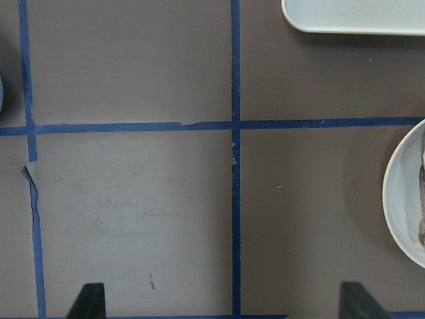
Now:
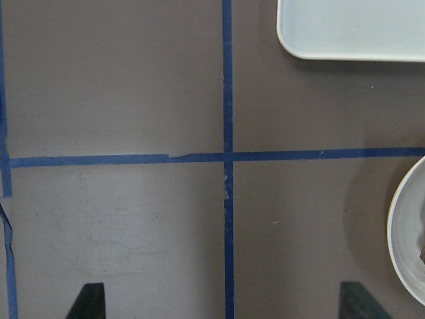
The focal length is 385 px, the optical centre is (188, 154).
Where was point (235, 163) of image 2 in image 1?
[241, 131]
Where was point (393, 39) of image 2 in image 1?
[392, 14]
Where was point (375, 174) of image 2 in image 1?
[373, 141]
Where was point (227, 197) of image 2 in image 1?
[234, 163]
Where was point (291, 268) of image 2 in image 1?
[293, 229]
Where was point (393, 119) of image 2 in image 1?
[390, 90]
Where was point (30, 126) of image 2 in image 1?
[53, 96]
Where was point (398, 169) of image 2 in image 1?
[393, 138]
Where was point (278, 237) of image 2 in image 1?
[281, 200]
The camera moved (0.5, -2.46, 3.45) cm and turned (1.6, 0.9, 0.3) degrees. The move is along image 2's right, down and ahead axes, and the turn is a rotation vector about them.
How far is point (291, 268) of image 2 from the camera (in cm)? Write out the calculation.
In image 1: (293, 229)
Lens distortion: small
Without the rotation = (293, 229) rotated by (-1.6, -0.9, -0.3) degrees = (288, 239)
Disparity in y = 239 − 268 = -29 px
Pixels from centre = 239 − 154 = 85 px
Depth = (focal length × move down − pixels from centre × move ahead) ÷ disparity = (385 × (-2.46) − 85 × 3.45) ÷ (-29) = (-947.1 − 293.25) ÷ (-29) = -1240.35 ÷ (-29) = 42.8 cm
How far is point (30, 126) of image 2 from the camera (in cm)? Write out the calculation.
In image 1: (53, 96)
Lens distortion: small
Without the rotation = (53, 96) rotated by (-1.6, -0.9, -0.3) degrees = (46, 107)
Disparity in y = 107 − 126 = -19 px
Pixels from centre = 107 − 154 = -47 px
Depth = (focal length × move down − pixels from centre × move ahead) ÷ disparity = (385 × (-2.46) − (-47) × 3.45) ÷ (-19) = (-947.1 − (-162.15)) ÷ (-19) = -784.95 ÷ (-19) = 41.3 cm
